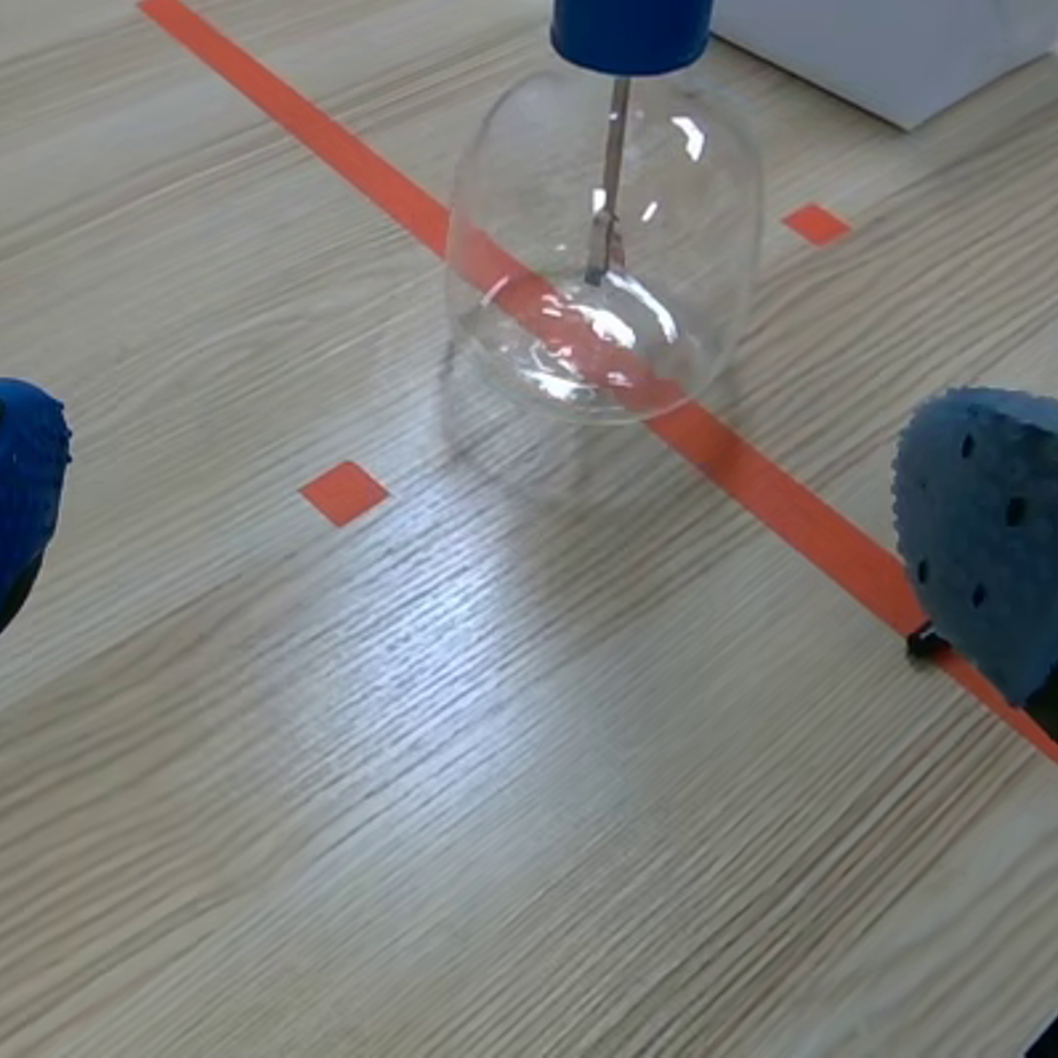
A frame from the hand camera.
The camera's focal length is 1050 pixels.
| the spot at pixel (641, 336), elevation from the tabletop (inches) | 1.7 |
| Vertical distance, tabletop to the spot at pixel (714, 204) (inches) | 3.0 |
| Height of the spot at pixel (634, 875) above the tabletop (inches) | 0.0 |
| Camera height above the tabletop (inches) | 9.7 |
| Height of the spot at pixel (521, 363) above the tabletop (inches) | 1.1 |
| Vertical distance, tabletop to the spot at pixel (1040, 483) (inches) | 7.0 |
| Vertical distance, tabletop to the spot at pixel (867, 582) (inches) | 0.0 |
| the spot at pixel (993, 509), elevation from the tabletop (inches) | 6.8 |
